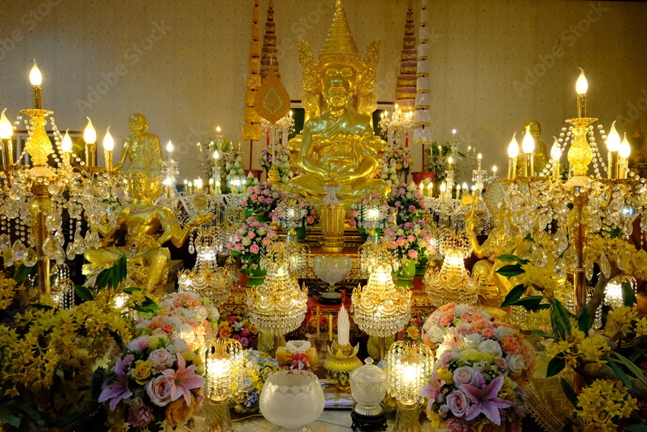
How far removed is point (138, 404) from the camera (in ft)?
5.37

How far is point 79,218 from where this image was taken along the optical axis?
1.76m

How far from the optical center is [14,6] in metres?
7.17

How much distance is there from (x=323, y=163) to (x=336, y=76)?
87 cm

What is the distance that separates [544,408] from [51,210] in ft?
7.38

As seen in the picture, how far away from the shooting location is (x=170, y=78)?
7257 millimetres

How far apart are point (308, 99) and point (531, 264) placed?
3.20m

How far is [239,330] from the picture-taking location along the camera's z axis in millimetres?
3110

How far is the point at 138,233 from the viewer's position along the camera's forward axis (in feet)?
13.3

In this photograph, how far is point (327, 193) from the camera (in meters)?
4.07

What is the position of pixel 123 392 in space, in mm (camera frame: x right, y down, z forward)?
(-664, 585, 1625)

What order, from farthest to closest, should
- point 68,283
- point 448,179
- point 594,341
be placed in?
point 448,179 > point 68,283 > point 594,341

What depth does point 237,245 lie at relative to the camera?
3388 mm

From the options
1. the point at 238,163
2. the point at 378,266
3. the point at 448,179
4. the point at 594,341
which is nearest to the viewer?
the point at 594,341

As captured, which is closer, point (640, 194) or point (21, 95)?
point (640, 194)

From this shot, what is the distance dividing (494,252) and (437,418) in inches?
79.4

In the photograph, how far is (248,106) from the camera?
21.1 feet

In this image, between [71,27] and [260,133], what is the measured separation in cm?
343

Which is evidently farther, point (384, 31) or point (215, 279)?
point (384, 31)

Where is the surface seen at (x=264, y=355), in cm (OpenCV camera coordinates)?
(-35, 83, 290)

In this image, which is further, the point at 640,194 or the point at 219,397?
the point at 219,397

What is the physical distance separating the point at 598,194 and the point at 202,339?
178cm

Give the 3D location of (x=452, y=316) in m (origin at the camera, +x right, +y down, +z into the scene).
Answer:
(0.61, 0.47, 2.26)
